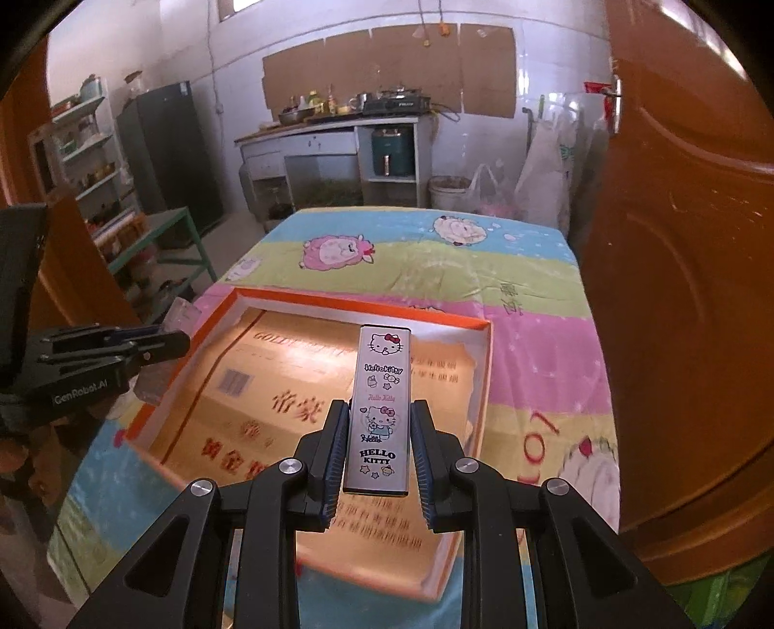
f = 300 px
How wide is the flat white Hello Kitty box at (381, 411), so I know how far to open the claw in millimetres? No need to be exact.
around 23 mm
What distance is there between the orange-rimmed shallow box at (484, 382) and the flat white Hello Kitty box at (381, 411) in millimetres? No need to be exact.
around 133 mm
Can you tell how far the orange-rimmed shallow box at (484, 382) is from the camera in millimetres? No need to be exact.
around 223 mm
